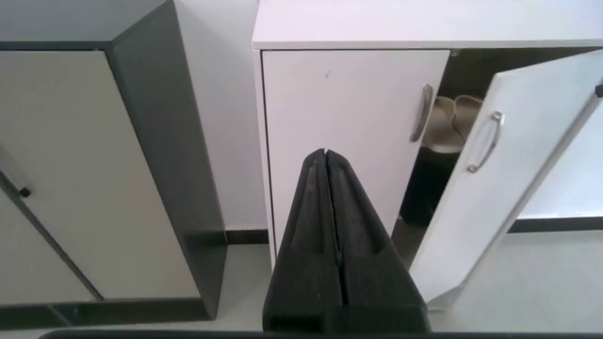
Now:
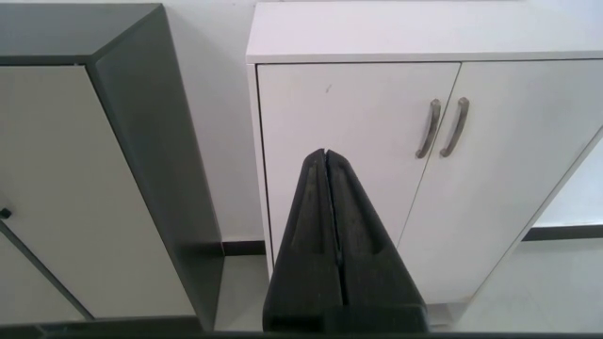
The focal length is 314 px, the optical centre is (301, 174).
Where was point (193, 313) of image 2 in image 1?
[198, 295]
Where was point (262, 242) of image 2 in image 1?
[265, 231]
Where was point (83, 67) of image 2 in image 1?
[102, 52]
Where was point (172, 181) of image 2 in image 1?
[180, 166]
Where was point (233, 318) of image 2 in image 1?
[235, 303]
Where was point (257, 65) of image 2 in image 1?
[262, 51]
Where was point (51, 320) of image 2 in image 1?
[63, 301]
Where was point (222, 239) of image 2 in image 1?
[225, 228]
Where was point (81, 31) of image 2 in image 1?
[99, 22]
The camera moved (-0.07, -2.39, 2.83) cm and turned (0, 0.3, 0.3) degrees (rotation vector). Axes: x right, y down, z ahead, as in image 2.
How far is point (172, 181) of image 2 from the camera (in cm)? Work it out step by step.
Match in image 1: (180, 166)
Lens distortion: small
Corrected for the turn = (180, 166) rotated by (0, -0.3, -0.3) degrees = (178, 167)
Shift in y = 167 − 181 = -14 px
Pixels from centre = 167 − 174 = -7 px
Depth = (focal length × move down − pixels from centre × move ahead) / shift = (314 × (-2.39) − (-7) × 2.83) / (-14) = (-750.46 − (-19.81)) / (-14) = -730.65 / (-14) = 52.2 cm
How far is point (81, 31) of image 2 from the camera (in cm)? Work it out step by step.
Match in image 1: (99, 22)
Lens distortion: small
Corrected for the turn = (99, 22) rotated by (0, -0.3, -0.3) degrees = (96, 23)
Shift in x = 96 − 81 = 15 px
Pixels from centre = 96 − 301 = -205 px
Depth = (focal length × move right − pixels from centre × move ahead) / shift = (314 × (-0.07) − (-205) × 2.83) / 15 = (-21.98 − (-580.15)) / 15 = 558.17 / 15 = 37.2 cm
